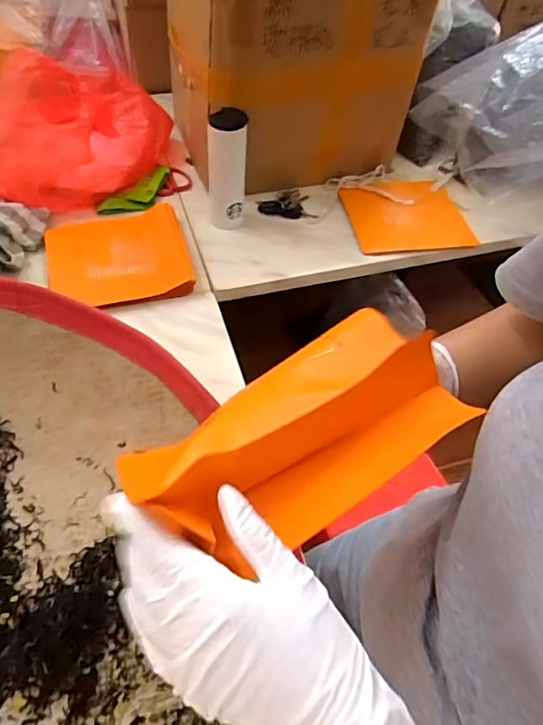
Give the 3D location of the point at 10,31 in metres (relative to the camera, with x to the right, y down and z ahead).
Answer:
(-0.653, -0.825, 1.173)

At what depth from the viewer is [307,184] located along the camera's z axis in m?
1.105

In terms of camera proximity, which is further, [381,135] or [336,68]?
[381,135]

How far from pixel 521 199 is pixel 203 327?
0.711 m

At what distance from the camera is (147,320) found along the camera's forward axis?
0.836 m

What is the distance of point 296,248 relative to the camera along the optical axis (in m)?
0.971

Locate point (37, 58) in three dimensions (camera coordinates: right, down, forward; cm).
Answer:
(-40.9, -53.0, 82.4)

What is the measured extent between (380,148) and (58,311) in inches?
31.79

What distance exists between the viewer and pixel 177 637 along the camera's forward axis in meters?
0.247

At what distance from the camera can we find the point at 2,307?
646 mm

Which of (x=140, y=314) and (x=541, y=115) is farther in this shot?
(x=541, y=115)

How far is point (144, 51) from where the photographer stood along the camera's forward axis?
1.204 metres

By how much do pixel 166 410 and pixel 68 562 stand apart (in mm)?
216

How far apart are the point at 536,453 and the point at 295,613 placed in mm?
142

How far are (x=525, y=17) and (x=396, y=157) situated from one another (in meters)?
0.906

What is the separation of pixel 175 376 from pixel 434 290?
146.2 cm

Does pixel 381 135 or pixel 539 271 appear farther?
pixel 381 135

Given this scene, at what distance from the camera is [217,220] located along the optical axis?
0.975 m

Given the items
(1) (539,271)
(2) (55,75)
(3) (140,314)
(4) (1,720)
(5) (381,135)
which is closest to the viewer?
(1) (539,271)

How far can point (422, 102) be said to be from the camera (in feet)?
3.648

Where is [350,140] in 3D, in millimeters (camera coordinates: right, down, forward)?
(167, -486, 1065)

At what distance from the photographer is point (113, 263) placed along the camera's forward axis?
88.9 centimetres

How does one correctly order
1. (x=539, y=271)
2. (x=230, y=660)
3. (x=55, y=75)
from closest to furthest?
(x=230, y=660) → (x=539, y=271) → (x=55, y=75)
